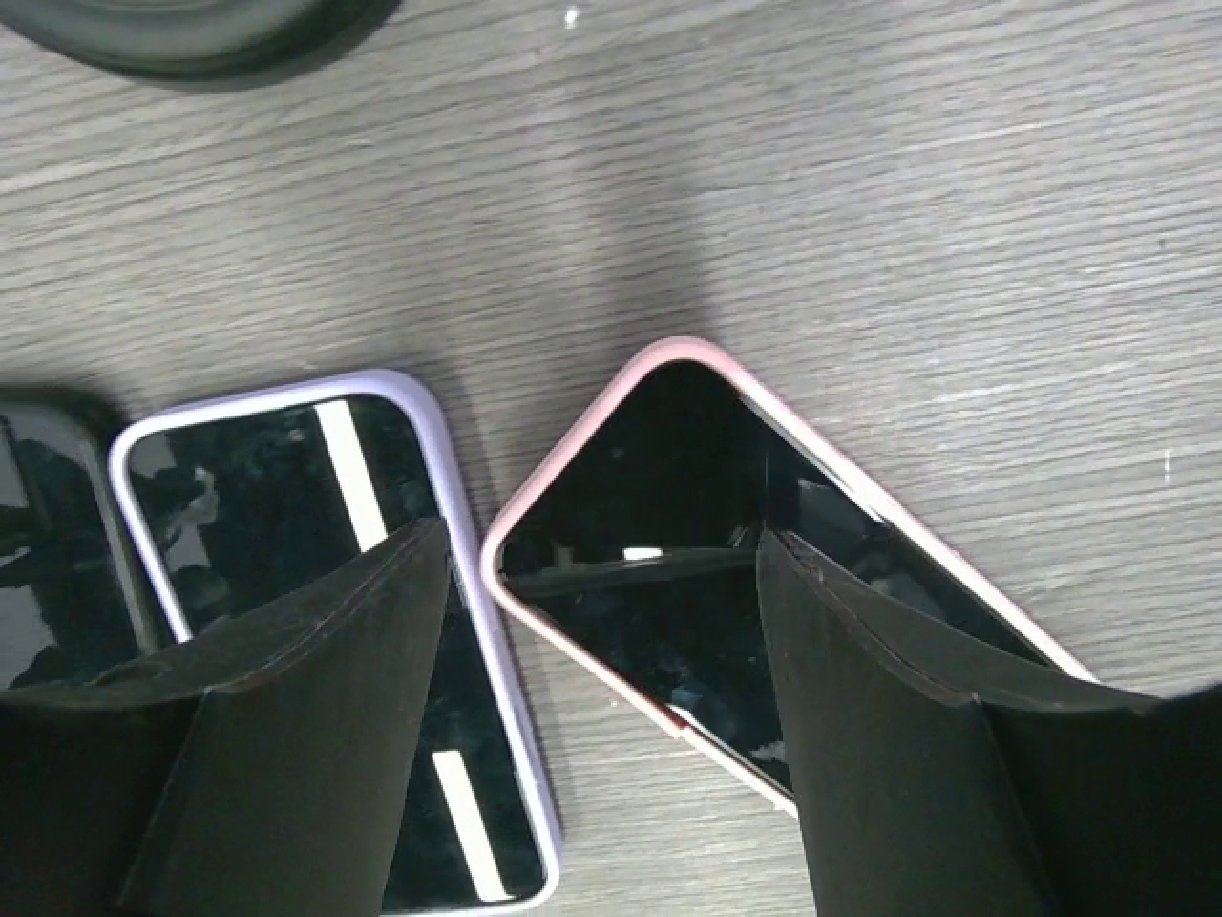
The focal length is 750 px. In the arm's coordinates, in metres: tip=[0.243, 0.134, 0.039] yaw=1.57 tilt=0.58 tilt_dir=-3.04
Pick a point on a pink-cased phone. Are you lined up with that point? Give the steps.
Pink-cased phone: at (816, 449)
Going straight down, the gripper lands at: (605, 520)
Error right in the picture ≈ 0.045 m
Error up in the picture ≈ 0.017 m
Picture right, in the arm's axes = (cos(yaw), sin(yaw)) = (cos(1.57), sin(1.57)) = (0.001, 1.000)
Picture up, in the arm's axes = (-sin(yaw), cos(yaw)) = (-1.000, 0.001)
Move = error right · picture right + error up · picture up = 0.045 · (0.001, 1.000) + 0.017 · (-1.000, 0.001) = (-0.017, 0.045) m
Target = tip + move = (0.243, 0.134) + (-0.017, 0.045) = (0.226, 0.179) m
Distance to move = √((-0.017)² + 0.045²) = 0.048 m
Lined up (within 0.02 m)? 0.048 ≥ 0.02, so no
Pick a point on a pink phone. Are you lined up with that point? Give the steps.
Pink phone: at (621, 549)
Going straight down, the gripper lands at: (605, 520)
Error right in the picture ≈ 0.004 m
Error up in the picture ≈ -0.007 m
Picture right, in the arm's axes = (cos(yaw), sin(yaw)) = (cos(1.57), sin(1.57)) = (0.001, 1.000)
Picture up, in the arm's axes = (-sin(yaw), cos(yaw)) = (-1.000, 0.001)
Move = error right · picture right + error up · picture up = 0.004 · (0.001, 1.000) + (-0.007) · (-1.000, 0.001) = (0.007, 0.004) m
Target = tip + move = (0.243, 0.134) + (0.007, 0.004) = (0.250, 0.138) m
Distance to move = √(0.007² + 0.004²) = 0.008 m
Lined up (within 0.02 m)? 0.008 < 0.02, so yes
